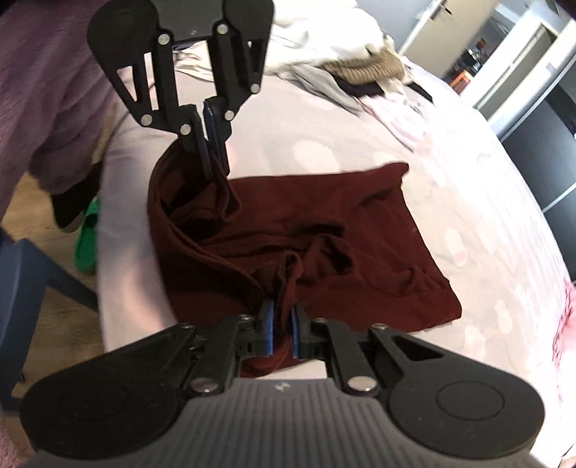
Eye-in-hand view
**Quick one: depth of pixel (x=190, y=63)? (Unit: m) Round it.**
~0.38 m

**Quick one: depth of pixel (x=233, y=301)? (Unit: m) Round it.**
~0.20 m

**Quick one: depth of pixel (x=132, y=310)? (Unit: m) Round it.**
~0.20 m

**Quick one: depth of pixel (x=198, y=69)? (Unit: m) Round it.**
~0.39 m

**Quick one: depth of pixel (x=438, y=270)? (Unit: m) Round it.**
~0.34 m

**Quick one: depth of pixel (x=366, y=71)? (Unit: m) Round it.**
~0.48 m

